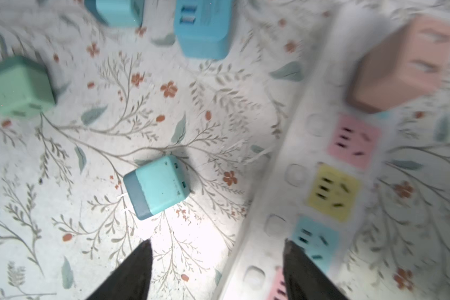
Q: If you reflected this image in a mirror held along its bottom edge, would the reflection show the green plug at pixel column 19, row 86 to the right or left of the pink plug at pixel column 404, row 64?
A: Left.
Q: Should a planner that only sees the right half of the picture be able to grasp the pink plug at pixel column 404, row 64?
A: Yes.
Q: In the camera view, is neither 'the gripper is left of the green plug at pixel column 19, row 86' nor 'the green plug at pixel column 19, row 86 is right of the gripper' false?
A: No.
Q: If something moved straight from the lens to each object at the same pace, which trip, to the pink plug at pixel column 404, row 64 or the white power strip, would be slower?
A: The white power strip.
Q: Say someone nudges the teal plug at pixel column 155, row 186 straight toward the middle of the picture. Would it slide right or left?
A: Right.
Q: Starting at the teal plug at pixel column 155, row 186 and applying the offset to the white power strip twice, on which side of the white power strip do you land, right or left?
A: Right.
